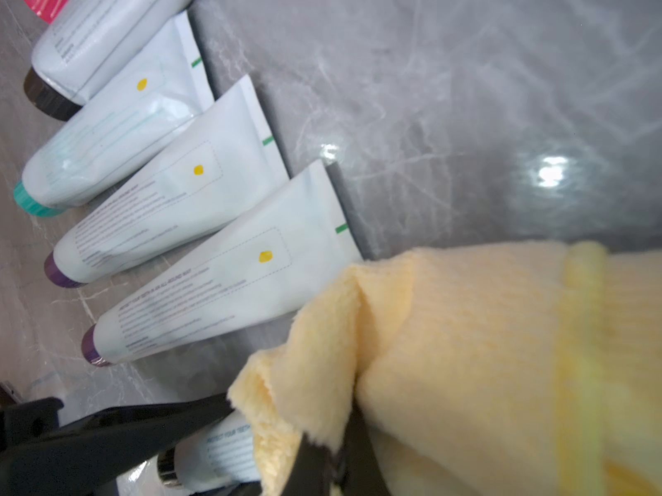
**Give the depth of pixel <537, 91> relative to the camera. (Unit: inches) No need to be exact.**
3in

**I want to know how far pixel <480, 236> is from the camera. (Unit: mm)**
85mm

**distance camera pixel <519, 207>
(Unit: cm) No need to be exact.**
8cm

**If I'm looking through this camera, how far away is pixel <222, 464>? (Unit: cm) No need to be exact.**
13cm

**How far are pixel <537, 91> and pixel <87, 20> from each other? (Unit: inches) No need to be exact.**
8in

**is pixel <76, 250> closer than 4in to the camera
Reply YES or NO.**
NO

